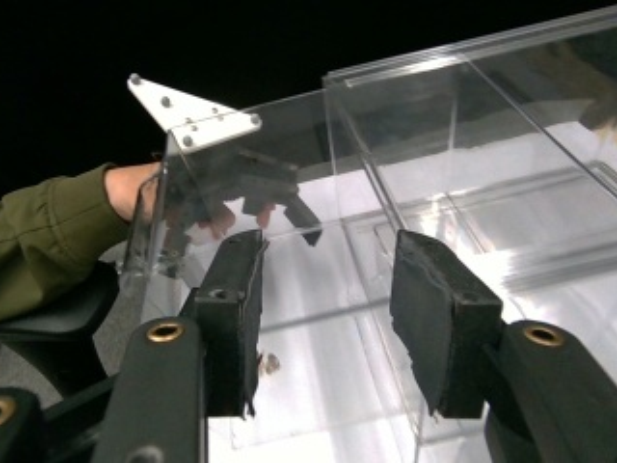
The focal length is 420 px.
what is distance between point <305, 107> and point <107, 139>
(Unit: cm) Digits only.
111.0
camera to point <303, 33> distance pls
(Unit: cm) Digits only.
101.7
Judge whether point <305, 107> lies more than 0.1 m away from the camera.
yes
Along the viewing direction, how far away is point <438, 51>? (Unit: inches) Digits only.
9.1
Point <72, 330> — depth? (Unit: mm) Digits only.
366
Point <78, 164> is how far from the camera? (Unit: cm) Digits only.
121.2
